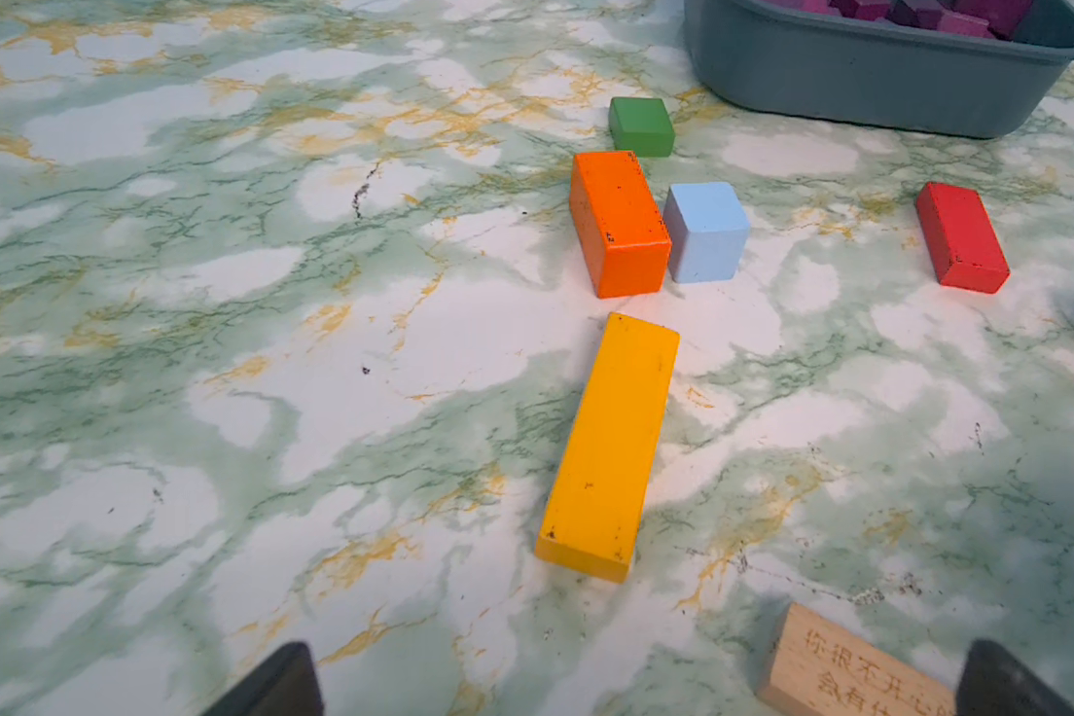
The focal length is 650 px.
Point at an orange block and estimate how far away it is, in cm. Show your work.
Pixel: (610, 197)
Edge pixels: (597, 152), (641, 293)
Size in pixels = sqrt((641 - 597)**2 + (293 - 152)**2) = 148 px
Actual size ~ 6.5 cm
Depth = focal length * actual size / size in pixels = 650 * 6.5 / 148 = 28.5 cm
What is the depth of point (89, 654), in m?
0.178
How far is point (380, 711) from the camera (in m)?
0.180
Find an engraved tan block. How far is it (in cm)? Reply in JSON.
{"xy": [857, 696], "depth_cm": 18.7}
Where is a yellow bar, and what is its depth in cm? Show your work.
Pixel: (597, 497)
Edge pixels: (579, 571), (646, 322)
Size in pixels = sqrt((646 - 579)**2 + (571 - 322)**2) = 258 px
Actual size ~ 9.2 cm
Depth = focal length * actual size / size in pixels = 650 * 9.2 / 258 = 23.2 cm
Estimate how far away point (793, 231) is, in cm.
33.6
